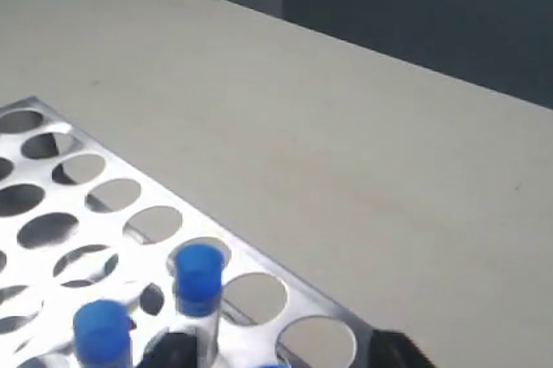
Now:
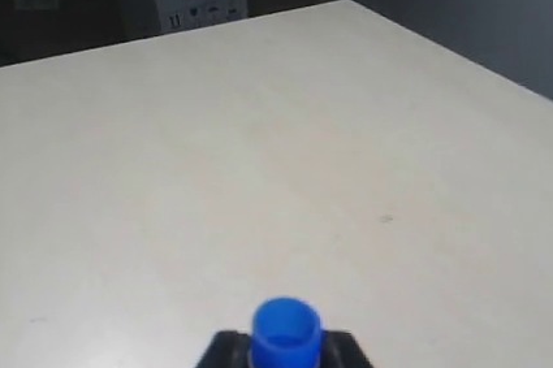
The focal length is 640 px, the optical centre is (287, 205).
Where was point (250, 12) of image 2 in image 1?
out of view
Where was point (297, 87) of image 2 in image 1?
[27, 13]
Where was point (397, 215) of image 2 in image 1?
[106, 79]
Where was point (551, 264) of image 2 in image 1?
[211, 90]
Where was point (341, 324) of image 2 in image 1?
[58, 142]
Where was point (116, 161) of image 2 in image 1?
out of view
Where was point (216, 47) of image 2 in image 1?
out of view
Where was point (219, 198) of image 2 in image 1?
out of view
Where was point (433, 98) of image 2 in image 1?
[142, 8]
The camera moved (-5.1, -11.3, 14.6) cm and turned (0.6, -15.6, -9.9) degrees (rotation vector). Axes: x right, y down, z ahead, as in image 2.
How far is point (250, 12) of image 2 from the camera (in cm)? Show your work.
Match in image 1: out of view, so can't triangulate
Depth ≈ 147.8 cm
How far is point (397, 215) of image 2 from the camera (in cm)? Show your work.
Match in image 1: (106, 79)
Lens distortion: small
Corrected for the turn = (106, 79) rotated by (-0.6, 15.6, 9.9) degrees = (307, 77)
Parallax in y = 77 - 215 = -138 px
Pixels from centre = 77 - 205 = -128 px
Depth = (focal length × move down - pixels from centre × move ahead) / parallax = (640 × (-11.3) - (-128) × 14.6) / (-138) = (-7232 - (-1868.8)) / (-138) = -5363.2 / (-138) = 38.9 cm
